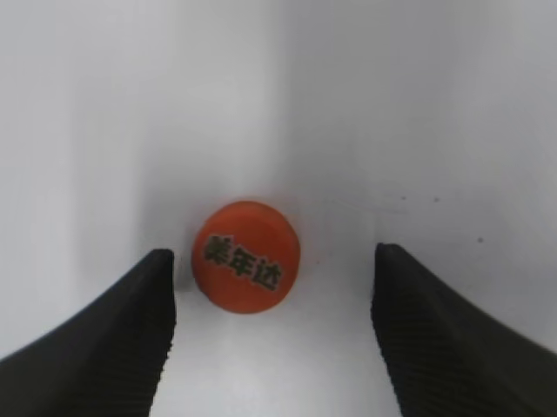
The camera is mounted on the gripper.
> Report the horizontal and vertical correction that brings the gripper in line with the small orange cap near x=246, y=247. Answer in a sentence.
To line the gripper up with the small orange cap near x=246, y=247, it should move 0.7 centimetres to the left and 2.1 centimetres up.
